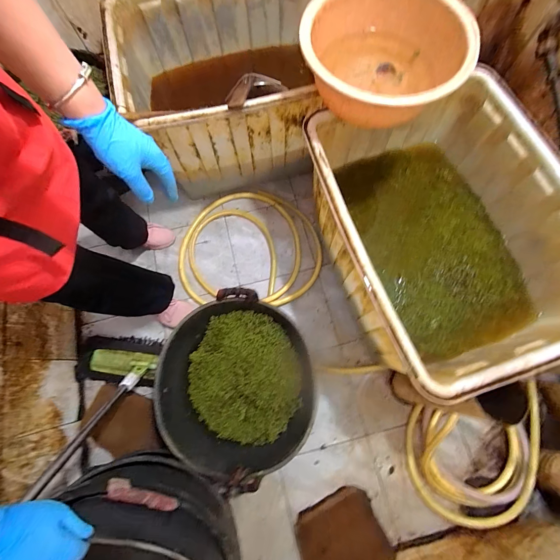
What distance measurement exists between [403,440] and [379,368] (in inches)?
8.99

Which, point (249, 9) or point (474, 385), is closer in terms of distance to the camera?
point (474, 385)

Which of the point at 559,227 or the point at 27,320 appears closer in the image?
the point at 559,227

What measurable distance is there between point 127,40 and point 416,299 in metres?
1.261

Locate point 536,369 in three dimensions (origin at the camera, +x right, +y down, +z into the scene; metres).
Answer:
(0.493, 0.172, 0.541)

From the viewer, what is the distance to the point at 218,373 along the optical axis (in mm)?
891

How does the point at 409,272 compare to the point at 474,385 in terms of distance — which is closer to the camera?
the point at 474,385

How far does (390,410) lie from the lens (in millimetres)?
927

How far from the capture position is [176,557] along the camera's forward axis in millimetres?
431

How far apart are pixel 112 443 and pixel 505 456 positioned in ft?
3.893

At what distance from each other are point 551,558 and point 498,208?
0.901m

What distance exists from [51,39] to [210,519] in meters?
0.747

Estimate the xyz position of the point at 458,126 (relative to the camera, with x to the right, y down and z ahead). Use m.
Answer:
(0.557, -0.480, 0.879)

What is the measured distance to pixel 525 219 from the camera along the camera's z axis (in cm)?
77.6

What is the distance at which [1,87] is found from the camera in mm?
416

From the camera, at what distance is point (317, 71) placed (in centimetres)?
58.7

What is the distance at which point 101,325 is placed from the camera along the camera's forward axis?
40.63 inches

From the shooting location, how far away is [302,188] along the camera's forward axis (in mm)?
1155

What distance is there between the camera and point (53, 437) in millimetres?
826

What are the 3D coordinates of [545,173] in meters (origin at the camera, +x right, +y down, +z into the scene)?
(0.649, -0.259, 0.687)

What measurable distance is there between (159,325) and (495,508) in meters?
1.205

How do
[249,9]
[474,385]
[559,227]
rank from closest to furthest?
[474,385]
[559,227]
[249,9]

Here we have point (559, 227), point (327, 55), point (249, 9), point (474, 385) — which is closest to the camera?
point (474, 385)
